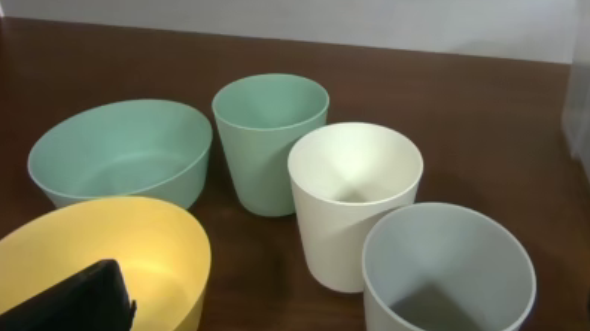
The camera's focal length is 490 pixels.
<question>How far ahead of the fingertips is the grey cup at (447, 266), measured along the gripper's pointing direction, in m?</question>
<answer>0.127m</answer>
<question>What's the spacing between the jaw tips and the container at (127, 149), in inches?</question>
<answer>14.1in</answer>
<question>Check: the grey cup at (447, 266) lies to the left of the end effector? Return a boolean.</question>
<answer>false</answer>
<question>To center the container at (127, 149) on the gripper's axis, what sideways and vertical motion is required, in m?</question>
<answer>left: 0.195m / down: 0.129m</answer>
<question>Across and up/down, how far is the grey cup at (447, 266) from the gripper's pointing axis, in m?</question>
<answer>right: 0.045m / down: 0.117m</answer>
